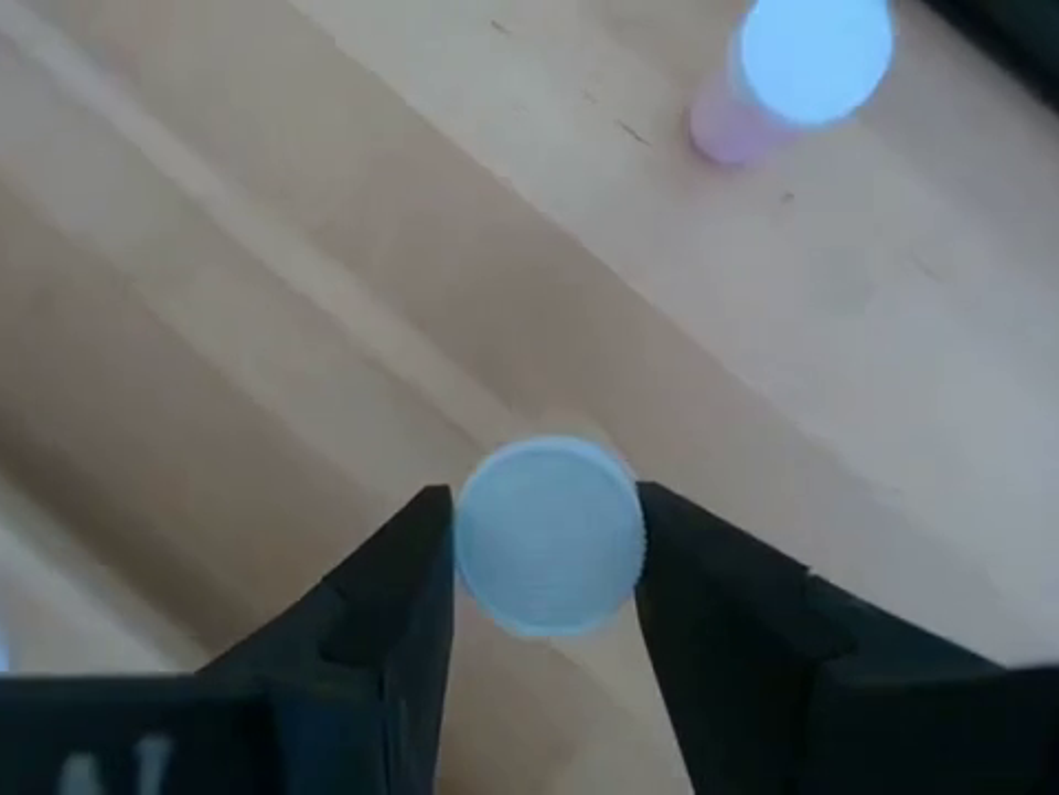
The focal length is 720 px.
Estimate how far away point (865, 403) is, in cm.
19.1
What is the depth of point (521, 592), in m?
0.098
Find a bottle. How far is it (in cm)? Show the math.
Position in the image: (548, 537)
Opposite edges: (549, 436), (549, 634)
Size in pixels = 634 − 436 = 198 px
Actual size ≈ 2.7 cm
Distance from the camera = focal length × actual size ÷ size in pixels = 720 × 2.7 ÷ 198 = 9.8 cm
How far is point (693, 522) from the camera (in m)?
0.090
